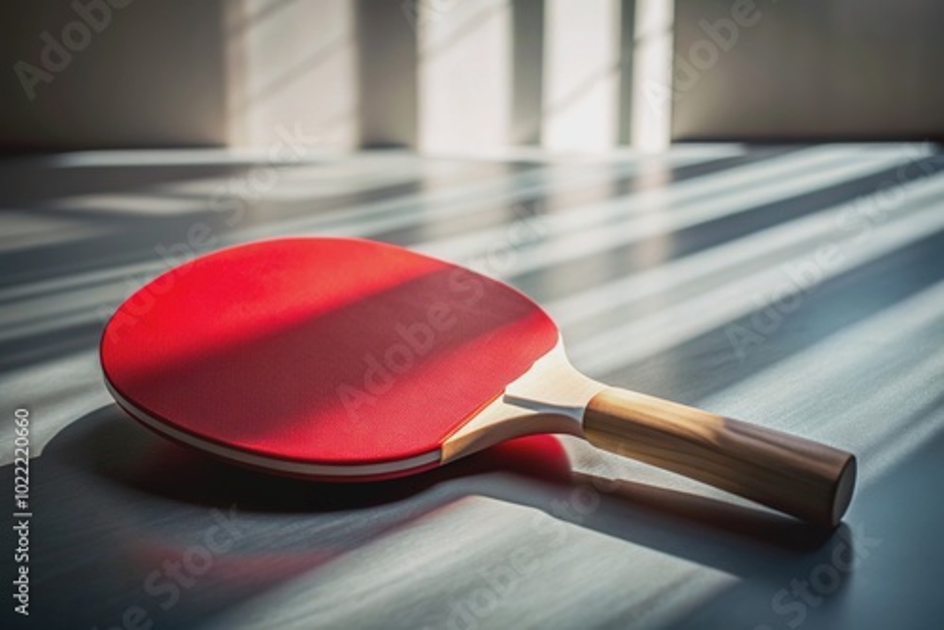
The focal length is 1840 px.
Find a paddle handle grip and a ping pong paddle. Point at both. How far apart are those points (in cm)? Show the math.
Paddle handle grip: pixel (725, 453), depth: about 53.3 cm
Ping pong paddle: pixel (406, 374), depth: about 59.5 cm
Offset in the image plane: about 9.7 cm
Depth offset = 59.5 - 53.3 = 6.2 cm
Straight-line distance = sqrt(offset in the image plane^2 + depth offset^2) = sqrt(9.7^2 + 6.2^2) = 11.5 cm
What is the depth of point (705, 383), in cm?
68.5
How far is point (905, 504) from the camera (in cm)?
55.9
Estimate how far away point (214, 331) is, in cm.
61.1
